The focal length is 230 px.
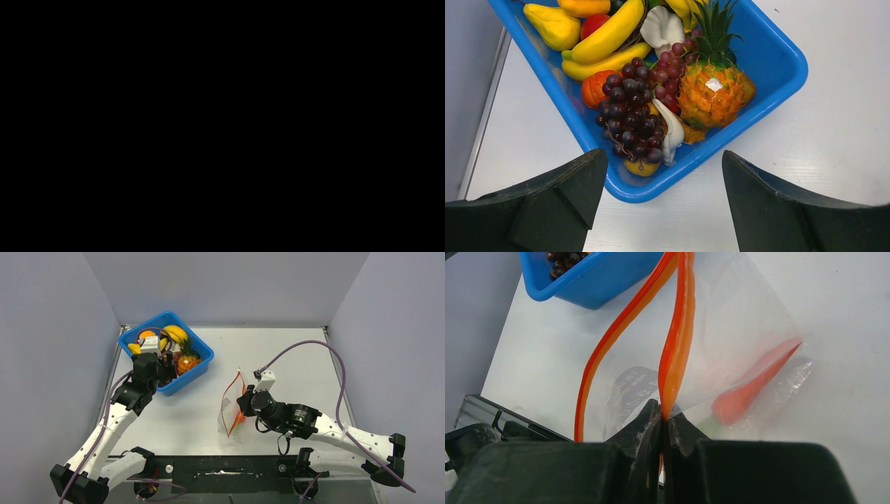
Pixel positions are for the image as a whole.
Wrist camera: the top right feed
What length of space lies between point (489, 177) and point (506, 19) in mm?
248

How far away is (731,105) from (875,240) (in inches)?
11.02

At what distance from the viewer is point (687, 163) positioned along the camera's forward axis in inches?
10.25

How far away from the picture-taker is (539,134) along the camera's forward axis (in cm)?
38.8

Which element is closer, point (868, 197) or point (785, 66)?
point (785, 66)

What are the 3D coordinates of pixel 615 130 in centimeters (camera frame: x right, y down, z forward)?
(-7.1, 0.2, 29.4)

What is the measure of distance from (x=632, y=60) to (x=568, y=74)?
11.3 centimetres

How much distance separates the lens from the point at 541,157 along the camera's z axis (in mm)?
379

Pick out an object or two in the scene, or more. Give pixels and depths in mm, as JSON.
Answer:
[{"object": "red tomato", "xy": [592, 23], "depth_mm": 362}, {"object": "pineapple", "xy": [714, 92], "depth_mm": 308}, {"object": "blue bin", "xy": [775, 68], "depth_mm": 335}, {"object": "yellow pear", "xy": [552, 23], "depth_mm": 368}]

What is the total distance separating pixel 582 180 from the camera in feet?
0.36

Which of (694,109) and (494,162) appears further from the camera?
(494,162)

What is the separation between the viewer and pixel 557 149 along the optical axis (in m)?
0.38

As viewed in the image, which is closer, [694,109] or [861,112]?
[694,109]

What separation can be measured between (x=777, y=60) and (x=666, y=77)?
16.4 cm

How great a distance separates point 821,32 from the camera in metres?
0.47

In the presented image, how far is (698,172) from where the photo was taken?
1.256 ft

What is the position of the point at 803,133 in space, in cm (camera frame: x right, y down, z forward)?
(24.0, 0.8, 40.9)

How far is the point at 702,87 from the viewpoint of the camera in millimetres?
311
